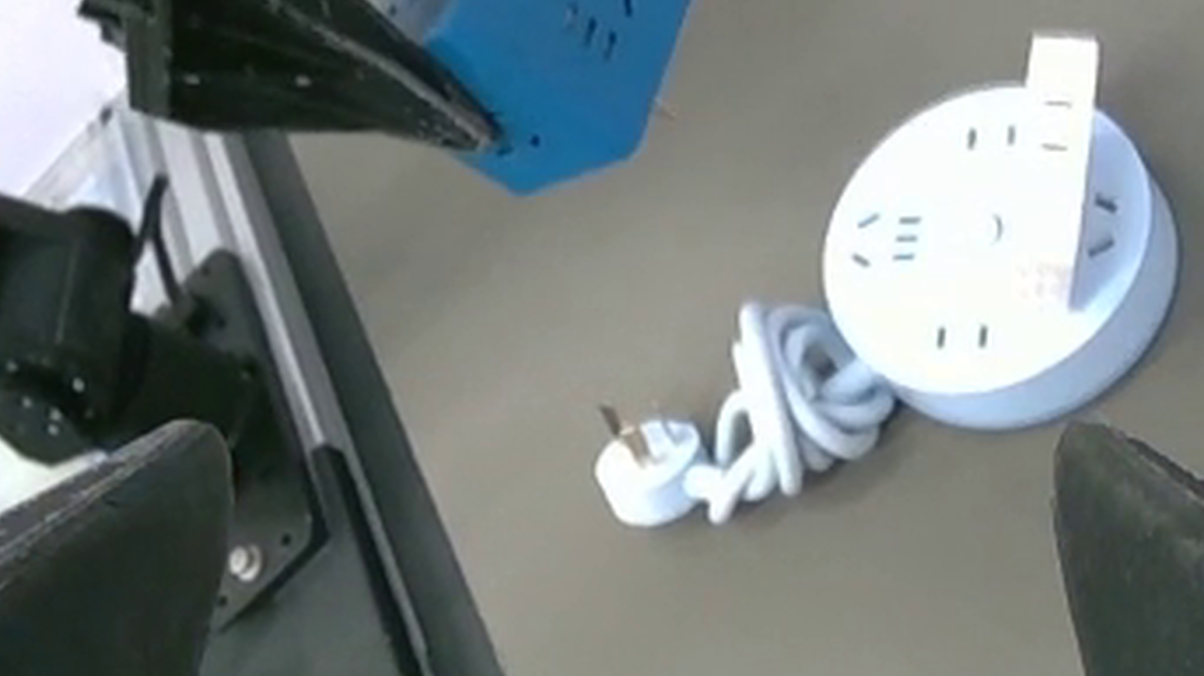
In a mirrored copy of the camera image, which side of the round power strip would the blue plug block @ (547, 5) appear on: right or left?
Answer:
right
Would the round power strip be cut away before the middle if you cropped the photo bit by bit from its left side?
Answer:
no
